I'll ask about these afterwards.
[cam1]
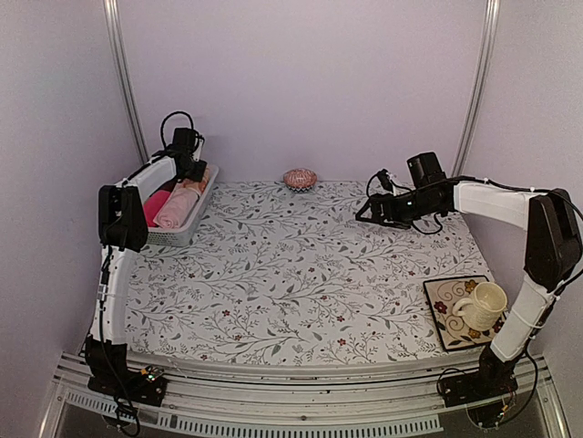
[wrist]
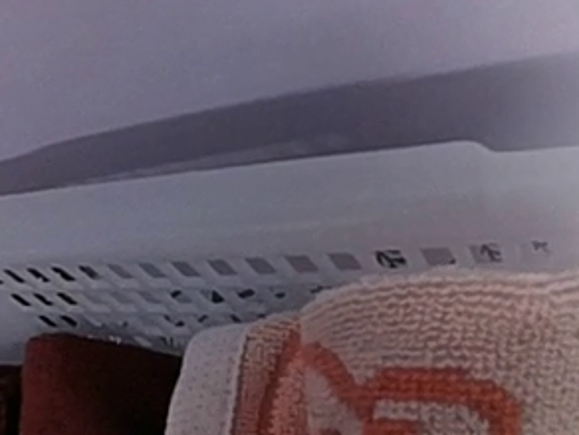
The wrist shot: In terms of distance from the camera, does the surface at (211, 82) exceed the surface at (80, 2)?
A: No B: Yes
B
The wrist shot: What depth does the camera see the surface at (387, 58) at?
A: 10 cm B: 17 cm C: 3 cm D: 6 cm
B
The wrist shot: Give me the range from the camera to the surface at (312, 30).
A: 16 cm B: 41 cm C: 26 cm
A
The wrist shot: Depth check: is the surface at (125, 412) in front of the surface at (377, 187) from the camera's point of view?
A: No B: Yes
A
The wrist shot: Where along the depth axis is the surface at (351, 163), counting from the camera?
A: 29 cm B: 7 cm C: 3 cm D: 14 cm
D
